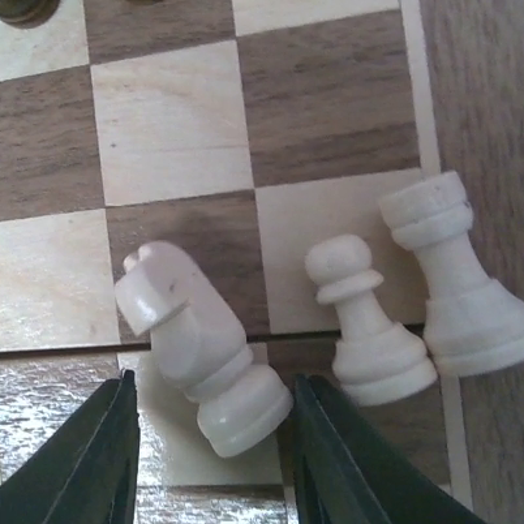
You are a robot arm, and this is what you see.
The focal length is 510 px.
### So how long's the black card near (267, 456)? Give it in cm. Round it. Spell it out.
Not in the image

